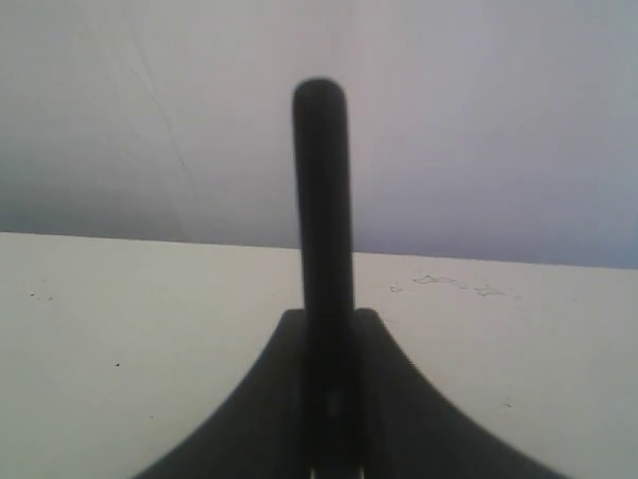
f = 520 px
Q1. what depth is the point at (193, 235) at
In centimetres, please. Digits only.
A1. 60.8

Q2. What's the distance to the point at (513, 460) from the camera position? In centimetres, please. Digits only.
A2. 6.5

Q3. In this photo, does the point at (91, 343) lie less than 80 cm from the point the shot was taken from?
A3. yes

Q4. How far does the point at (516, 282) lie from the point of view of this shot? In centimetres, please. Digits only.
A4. 42.5

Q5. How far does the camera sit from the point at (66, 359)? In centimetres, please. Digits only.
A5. 41.9

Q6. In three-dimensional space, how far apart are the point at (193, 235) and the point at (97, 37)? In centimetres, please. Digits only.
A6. 23.6

